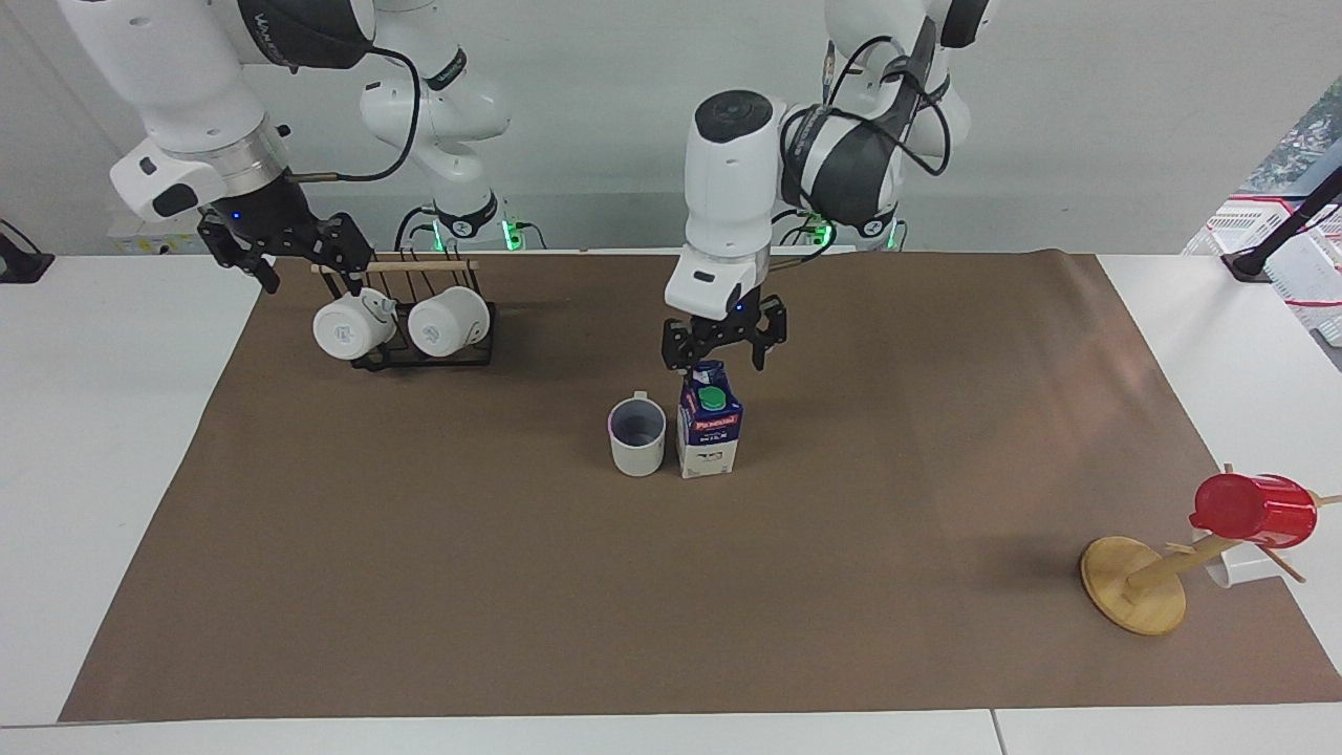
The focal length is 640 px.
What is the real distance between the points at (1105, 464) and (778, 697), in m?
0.632
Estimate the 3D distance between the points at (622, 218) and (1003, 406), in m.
1.266
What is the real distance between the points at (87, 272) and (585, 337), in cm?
93.4
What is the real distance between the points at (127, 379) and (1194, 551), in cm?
154.8
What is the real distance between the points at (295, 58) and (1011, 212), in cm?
204.3
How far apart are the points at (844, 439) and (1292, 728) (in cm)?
63.4
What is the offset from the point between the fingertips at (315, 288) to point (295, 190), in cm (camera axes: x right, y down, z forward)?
4.6, -7.5, -11.7
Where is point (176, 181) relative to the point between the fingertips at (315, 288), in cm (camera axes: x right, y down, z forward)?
-0.1, -5.8, -19.9
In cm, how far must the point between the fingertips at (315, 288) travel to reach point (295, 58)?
25.6
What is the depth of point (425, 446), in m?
0.993
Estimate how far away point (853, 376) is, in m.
1.087
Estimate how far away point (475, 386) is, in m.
1.058
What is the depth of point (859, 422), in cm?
103.4
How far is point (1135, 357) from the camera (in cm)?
112.3
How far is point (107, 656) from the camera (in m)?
0.805
